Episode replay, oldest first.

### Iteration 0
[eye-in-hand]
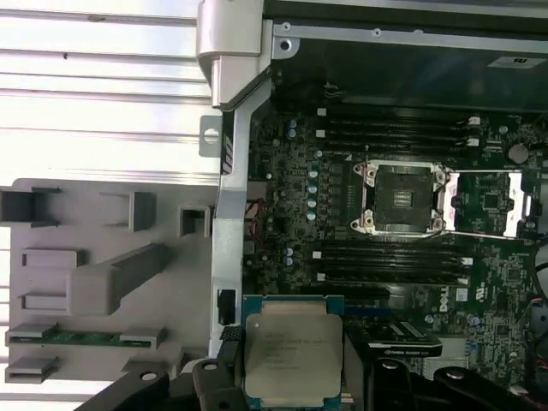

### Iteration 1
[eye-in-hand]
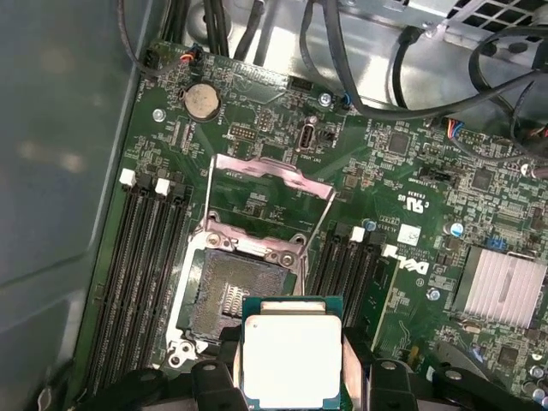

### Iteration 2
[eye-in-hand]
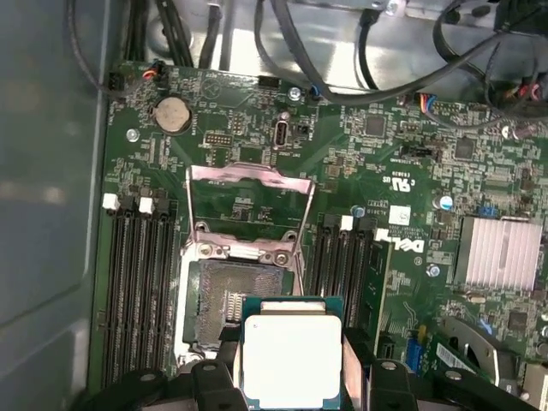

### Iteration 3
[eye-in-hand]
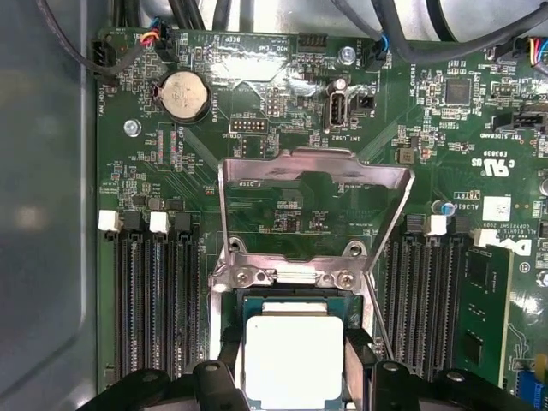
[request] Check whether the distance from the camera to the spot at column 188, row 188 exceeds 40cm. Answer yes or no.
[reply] No.
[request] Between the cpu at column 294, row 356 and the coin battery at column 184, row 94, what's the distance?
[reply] 12.2cm.
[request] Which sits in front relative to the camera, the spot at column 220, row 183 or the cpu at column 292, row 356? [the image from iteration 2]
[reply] The cpu at column 292, row 356.
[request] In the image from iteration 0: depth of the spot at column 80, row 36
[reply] 34.2cm.
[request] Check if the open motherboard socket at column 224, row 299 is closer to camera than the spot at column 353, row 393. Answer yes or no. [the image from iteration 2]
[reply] No.
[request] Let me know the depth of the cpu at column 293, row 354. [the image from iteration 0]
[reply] 14.3cm.
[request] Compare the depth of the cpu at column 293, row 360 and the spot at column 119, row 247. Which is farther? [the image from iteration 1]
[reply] The spot at column 119, row 247.
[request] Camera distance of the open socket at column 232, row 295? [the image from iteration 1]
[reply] 21.3cm.
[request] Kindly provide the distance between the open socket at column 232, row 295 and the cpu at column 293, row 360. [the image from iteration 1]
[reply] 7.9cm.
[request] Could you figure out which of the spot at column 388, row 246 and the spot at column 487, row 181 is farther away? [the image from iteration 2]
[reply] The spot at column 487, row 181.
